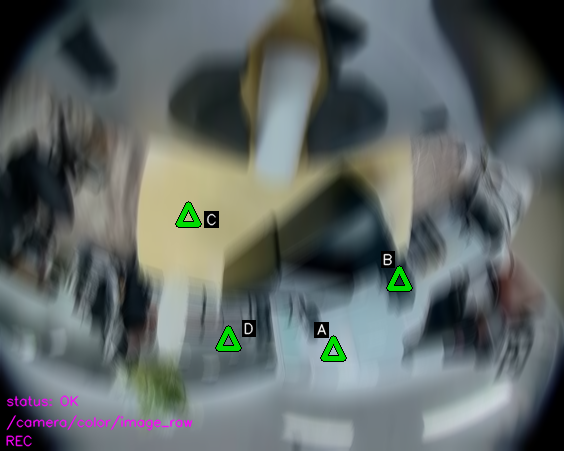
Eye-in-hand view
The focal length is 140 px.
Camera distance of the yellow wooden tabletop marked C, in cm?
23
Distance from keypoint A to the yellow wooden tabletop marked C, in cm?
351
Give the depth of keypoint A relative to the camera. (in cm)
221
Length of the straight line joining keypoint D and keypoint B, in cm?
612
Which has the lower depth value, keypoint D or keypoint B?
keypoint B
